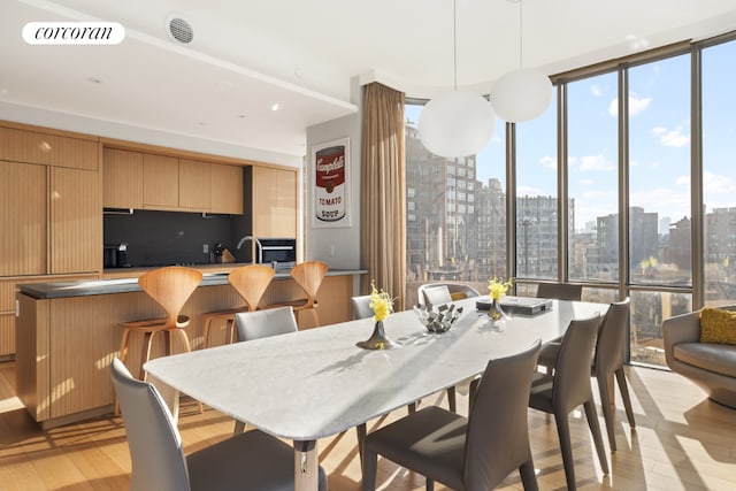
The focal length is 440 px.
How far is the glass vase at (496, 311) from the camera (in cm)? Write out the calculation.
Edge pixels: (495, 299), (495, 321)
True span ≈ 13.3 cm
Span in pixels = 321 − 299 = 22 px
Distance = focal length × true span ÷ span in pixels = 440 × 13.3 ÷ 22 = 266.0 cm
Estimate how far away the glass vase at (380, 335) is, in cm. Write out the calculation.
Edge pixels: (356, 344), (398, 344)
True span ≈ 18.3 cm
Span in pixels = 398 − 356 = 42 px
Distance = focal length × true span ÷ span in pixels = 440 × 18.3 ÷ 42 = 191.7 cm
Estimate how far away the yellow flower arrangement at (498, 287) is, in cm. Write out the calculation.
Edge pixels: (487, 286), (511, 286)
True span ≈ 14.8 cm
Span in pixels = 511 − 487 = 24 px
Distance = focal length × true span ÷ span in pixels = 440 × 14.8 ÷ 24 = 271.3 cm
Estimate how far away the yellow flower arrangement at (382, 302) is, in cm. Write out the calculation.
Edge pixels: (372, 282), (383, 321)
True span ≈ 17.6 cm
Span in pixels = √((383 − 372)² + (321 − 282)²) = 41 px
Distance = focal length × true span ÷ span in pixels = 440 × 17.6 ÷ 41 = 188.9 cm
